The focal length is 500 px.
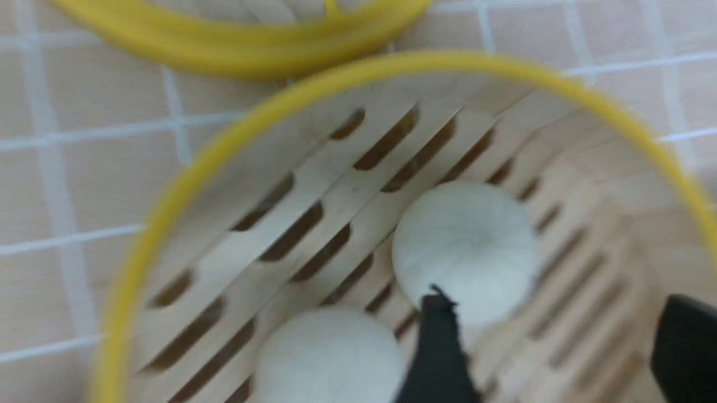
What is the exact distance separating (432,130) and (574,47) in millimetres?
136

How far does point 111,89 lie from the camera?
0.226m

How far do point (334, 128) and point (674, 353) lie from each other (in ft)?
0.466

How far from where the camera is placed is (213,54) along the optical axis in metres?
0.219

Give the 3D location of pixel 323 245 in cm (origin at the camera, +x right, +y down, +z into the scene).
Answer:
(-1.6, 1.6, 21.3)

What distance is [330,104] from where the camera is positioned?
19.8 centimetres

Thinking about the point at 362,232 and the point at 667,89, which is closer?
the point at 362,232

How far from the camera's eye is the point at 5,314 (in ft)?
0.688

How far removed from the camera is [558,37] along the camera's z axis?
298 millimetres

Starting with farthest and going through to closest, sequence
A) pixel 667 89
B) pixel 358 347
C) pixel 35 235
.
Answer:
1. pixel 667 89
2. pixel 35 235
3. pixel 358 347

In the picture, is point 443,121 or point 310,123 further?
point 443,121

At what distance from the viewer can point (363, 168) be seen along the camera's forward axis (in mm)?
219

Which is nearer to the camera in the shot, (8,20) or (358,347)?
(358,347)

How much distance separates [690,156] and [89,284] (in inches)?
12.81

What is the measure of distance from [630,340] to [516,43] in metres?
0.168

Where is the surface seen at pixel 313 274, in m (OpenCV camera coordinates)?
(-0.020, 0.028, 0.211)

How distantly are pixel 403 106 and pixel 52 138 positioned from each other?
15.2 cm

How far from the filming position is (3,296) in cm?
21.0

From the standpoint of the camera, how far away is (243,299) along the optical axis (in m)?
0.203

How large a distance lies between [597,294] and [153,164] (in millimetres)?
213

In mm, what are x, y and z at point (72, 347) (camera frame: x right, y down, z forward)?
(-121, 59, 214)

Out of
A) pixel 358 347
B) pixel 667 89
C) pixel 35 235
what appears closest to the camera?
pixel 358 347

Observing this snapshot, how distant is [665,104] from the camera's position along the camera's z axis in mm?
305
